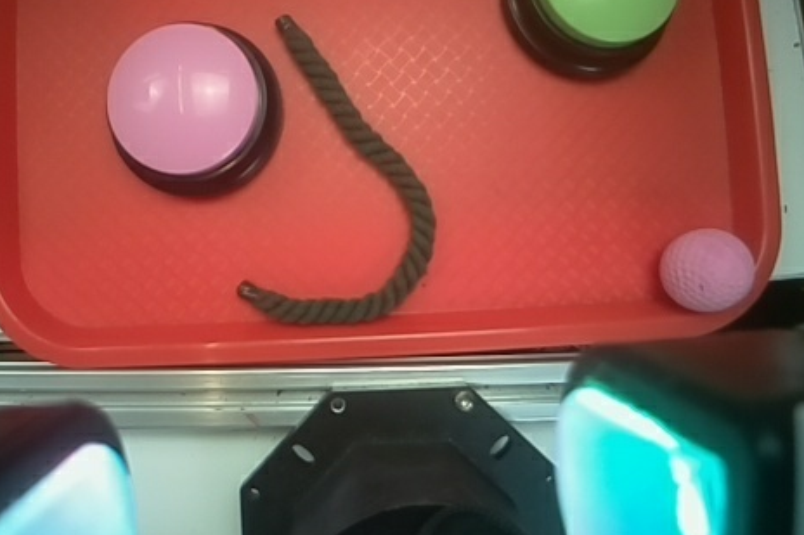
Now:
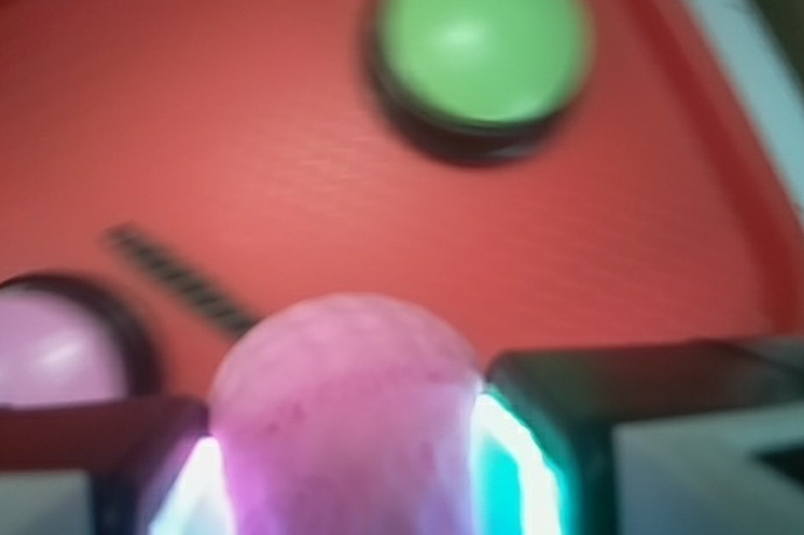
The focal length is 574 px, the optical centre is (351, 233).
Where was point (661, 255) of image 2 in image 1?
[666, 191]
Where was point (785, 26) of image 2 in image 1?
out of view
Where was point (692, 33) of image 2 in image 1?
[751, 41]
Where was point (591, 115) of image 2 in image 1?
[656, 73]
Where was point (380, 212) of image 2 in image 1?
[479, 81]
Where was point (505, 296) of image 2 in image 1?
[544, 174]
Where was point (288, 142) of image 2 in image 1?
[432, 7]
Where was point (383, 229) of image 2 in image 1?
[477, 94]
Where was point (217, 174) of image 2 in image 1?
[373, 10]
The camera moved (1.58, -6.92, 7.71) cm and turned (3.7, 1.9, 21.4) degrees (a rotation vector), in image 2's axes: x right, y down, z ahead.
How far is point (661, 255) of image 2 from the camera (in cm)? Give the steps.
Match in image 1: (666, 191)
Lens distortion: small
Without the rotation = (666, 191) rotated by (-3.7, -1.9, -21.4) degrees = (610, 122)
Parallax in y = 122 - 255 = -133 px
Pixels from centre = 122 - 233 = -111 px
Depth = (focal length * move down - pixels from centre * move ahead) / parallax = (574 * (-6.92) - (-111) * 7.71) / (-133) = (-3972.08 - (-855.81)) / (-133) = -3116.27 / (-133) = 23.4 cm
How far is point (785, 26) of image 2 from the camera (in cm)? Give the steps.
Match in image 1: out of view, so can't triangulate
Estimated depth: about 23.6 cm
